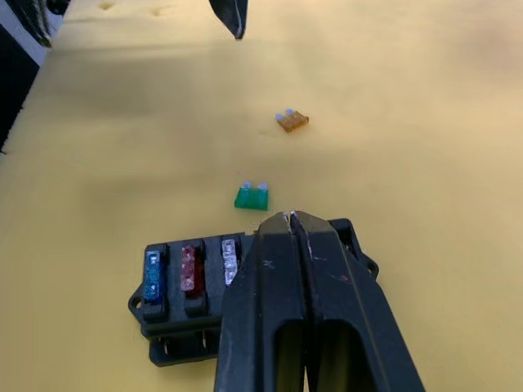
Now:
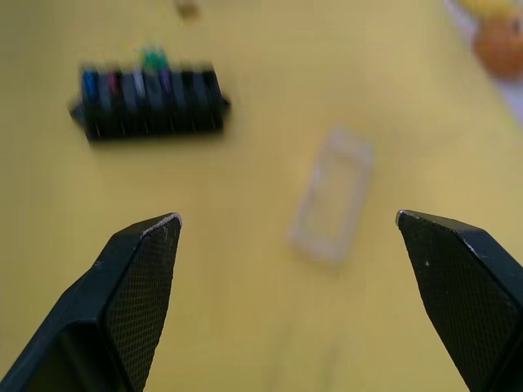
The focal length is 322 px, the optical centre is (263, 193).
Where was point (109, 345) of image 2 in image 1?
on the gripper
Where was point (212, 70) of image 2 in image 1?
[348, 220]
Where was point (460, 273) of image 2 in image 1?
on the gripper
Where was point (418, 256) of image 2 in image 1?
on the gripper
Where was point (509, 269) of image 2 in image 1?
on the gripper
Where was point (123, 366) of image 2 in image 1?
on the gripper
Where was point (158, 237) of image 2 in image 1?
on the gripper
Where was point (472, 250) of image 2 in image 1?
on the gripper
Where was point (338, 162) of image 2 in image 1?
out of view
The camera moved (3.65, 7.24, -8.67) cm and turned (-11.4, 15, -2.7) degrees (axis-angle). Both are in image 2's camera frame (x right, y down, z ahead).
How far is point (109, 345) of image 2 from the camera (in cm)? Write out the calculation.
In image 1: it moves with the camera, so can't triangulate
Estimated depth ≈ 5.8 cm
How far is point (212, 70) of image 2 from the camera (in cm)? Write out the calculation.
In image 1: (348, 220)
Lens distortion: small
Without the rotation = (348, 220) rotated by (11.4, -15, 2.7) degrees = (262, 157)
Shift in y = 157 − 70 = 87 px
Pixels from centre = 157 − 193 = -36 px
Depth = (focal length × move down − pixels from centre × move ahead) / shift = (322 × 7.24 − (-36) × (-8.67)) / 87 = (2331.28 − 312.12) / 87 = 2019.16 / 87 = 23.2 cm
